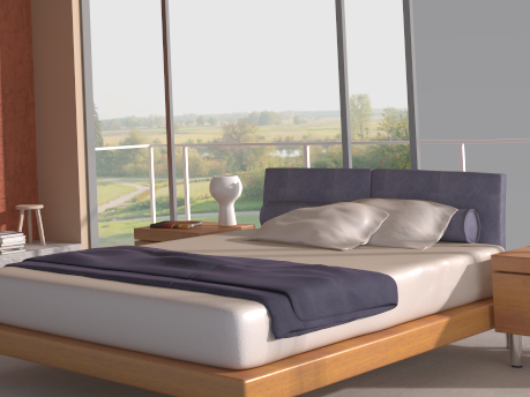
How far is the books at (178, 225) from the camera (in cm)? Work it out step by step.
Edge pixels: (151, 224), (201, 225)
Actual span ≈ 34.7 cm
Apparent span = √((201 - 151)² + (225 - 224)²) = 50 px
Focal length ≈ 1020 px
Distance from the camera = focal length × actual span / apparent span = 1020 × 34.7 / 50 = 707.9 cm
